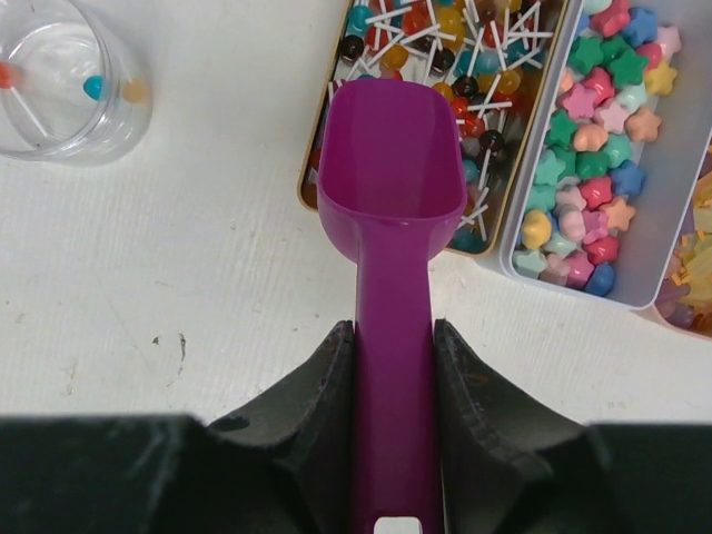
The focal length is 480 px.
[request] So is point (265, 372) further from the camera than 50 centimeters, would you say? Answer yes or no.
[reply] no
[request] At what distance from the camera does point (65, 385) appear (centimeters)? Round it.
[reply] I'd say 31 centimeters.
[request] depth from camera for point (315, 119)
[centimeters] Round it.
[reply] Estimated at 30 centimeters.
